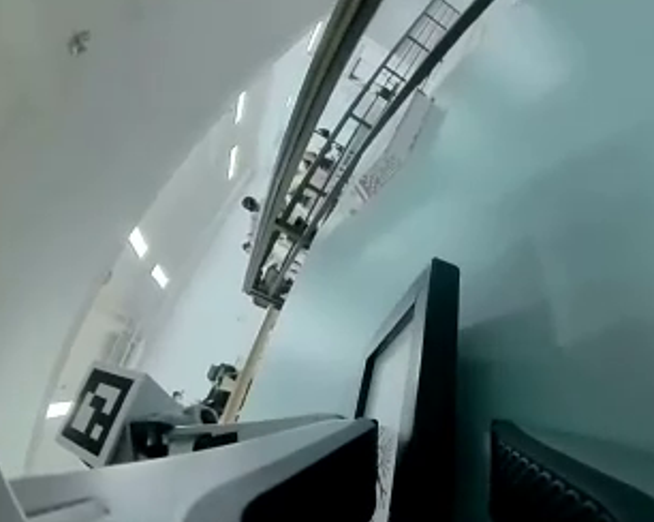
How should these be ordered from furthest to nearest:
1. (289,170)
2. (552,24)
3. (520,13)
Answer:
1. (289,170)
2. (520,13)
3. (552,24)

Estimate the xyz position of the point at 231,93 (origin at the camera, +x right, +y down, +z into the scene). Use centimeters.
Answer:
(-116.8, -189.4, 360.9)

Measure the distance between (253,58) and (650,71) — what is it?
445.8 cm

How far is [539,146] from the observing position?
0.153 meters

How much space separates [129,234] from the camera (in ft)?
9.911

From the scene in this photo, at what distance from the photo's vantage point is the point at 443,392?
0.103m

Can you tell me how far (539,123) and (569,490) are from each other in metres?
0.201

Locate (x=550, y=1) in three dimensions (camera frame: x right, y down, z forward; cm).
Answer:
(21.9, -29.2, 23.7)

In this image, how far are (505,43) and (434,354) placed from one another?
0.392 m

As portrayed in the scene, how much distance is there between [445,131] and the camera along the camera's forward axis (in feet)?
1.132

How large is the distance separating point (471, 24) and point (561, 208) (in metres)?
0.624

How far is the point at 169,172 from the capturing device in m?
3.233

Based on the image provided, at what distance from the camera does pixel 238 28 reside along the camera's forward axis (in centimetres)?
340.2

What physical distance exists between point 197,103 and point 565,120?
3852mm

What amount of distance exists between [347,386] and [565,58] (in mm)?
309

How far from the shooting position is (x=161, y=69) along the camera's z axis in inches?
113.10

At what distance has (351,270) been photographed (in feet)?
1.462

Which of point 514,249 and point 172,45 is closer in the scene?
point 514,249

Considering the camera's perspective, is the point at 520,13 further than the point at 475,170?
Yes

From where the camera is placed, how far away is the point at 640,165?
0.081 metres

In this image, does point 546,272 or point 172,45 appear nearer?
point 546,272

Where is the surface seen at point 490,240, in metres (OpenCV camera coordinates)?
(0.089, -0.012, 0.161)

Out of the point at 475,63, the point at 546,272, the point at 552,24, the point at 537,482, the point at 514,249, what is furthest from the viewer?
the point at 475,63
